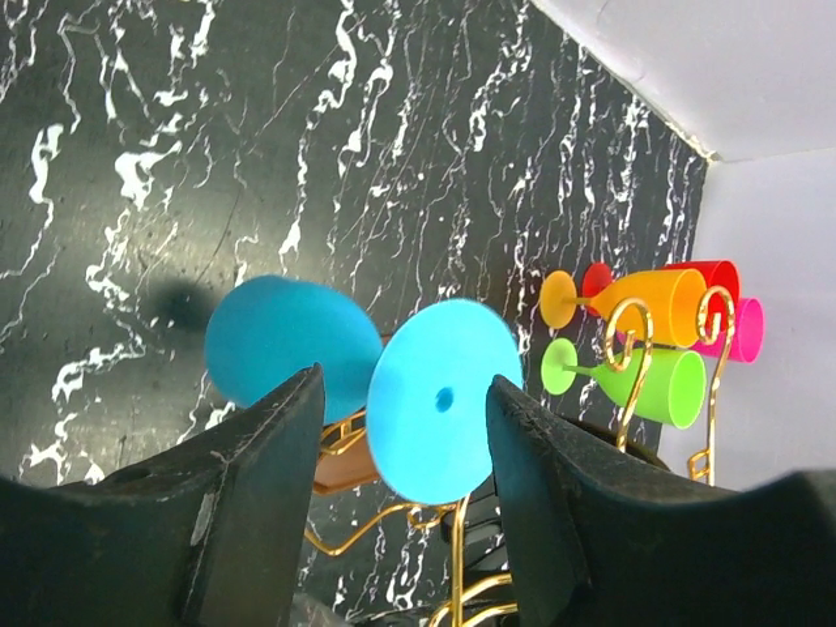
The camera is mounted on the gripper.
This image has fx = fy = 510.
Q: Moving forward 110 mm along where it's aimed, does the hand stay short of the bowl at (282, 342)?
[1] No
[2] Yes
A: 1
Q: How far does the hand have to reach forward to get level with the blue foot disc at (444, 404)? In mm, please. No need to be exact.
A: 16 mm.
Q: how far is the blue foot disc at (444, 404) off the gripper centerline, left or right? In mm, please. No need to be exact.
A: 15 mm right.
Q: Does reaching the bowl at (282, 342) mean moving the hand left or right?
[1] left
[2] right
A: 1
